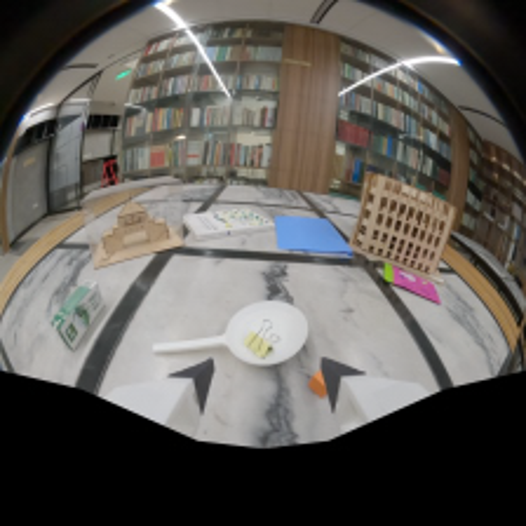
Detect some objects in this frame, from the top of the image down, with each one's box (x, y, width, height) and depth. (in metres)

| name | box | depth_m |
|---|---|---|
| white book | [186, 141, 18, 26] | 2.003 |
| wooden building model | [350, 174, 106, 105] | 0.542 |
| wooden building model | [103, 202, 66, 54] | 0.467 |
| white book | [183, 209, 92, 31] | 0.684 |
| blue folder | [275, 216, 77, 40] | 0.679 |
| pink notebook | [385, 263, 56, 40] | 0.502 |
| white pan | [153, 301, 155, 65] | 0.297 |
| yellow binder clip | [244, 319, 35, 40] | 0.265 |
| orange block | [308, 371, 18, 26] | 0.214 |

